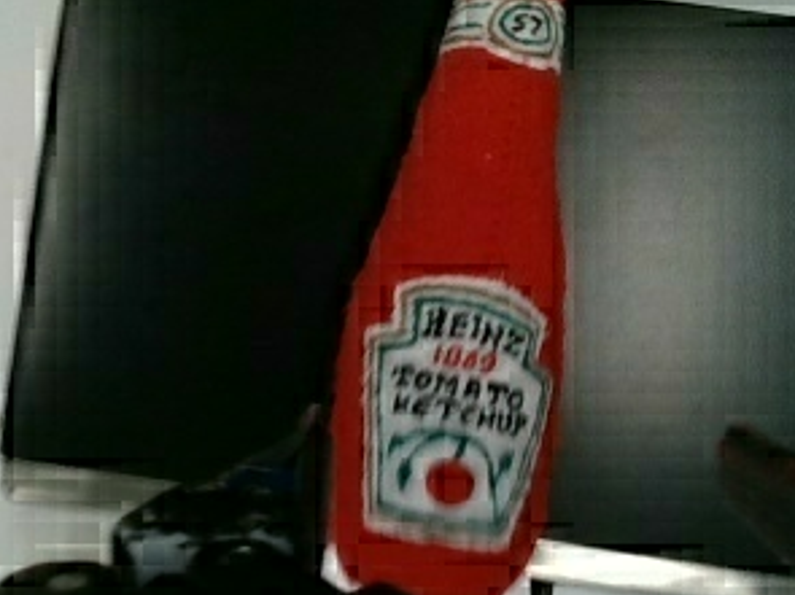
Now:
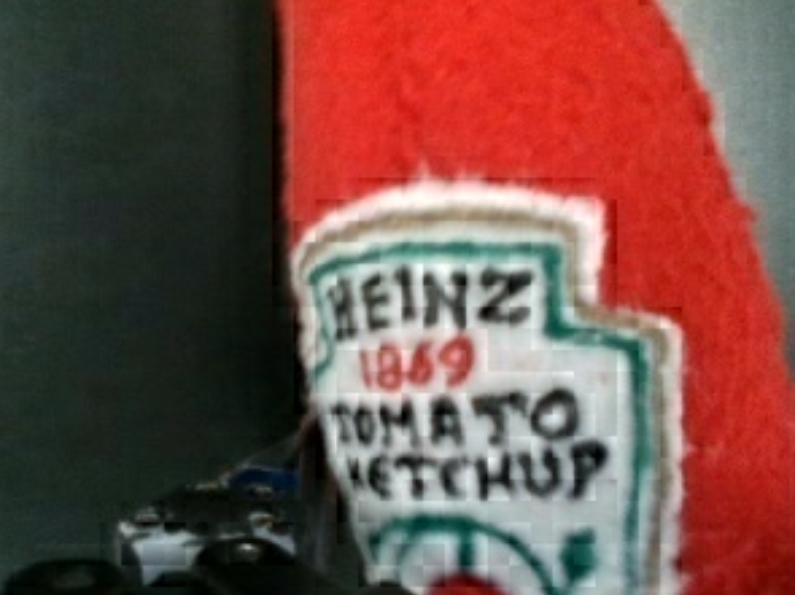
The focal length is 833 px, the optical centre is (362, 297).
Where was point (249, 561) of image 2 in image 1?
on the gripper
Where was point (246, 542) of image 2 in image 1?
on the gripper
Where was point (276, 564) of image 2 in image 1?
on the gripper
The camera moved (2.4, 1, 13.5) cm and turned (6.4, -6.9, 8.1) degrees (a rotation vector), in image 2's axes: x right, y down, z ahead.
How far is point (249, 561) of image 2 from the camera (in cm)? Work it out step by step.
Same point in image 1: it moves with the camera, so can't triangulate
Depth by eye ≈ 10.2 cm
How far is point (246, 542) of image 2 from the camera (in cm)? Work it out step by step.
Same point in image 1: it moves with the camera, so can't triangulate
Depth by eye ≈ 10.6 cm
